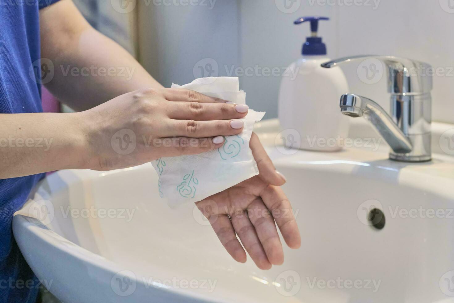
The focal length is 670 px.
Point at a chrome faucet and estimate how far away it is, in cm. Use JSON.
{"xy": [402, 107], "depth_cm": 84.3}
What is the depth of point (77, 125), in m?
0.68
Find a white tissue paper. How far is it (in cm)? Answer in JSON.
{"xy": [212, 162], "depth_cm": 70.8}
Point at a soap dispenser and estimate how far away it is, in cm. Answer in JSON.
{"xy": [313, 96], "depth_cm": 92.9}
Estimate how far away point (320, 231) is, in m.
0.88
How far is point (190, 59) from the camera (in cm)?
121.1
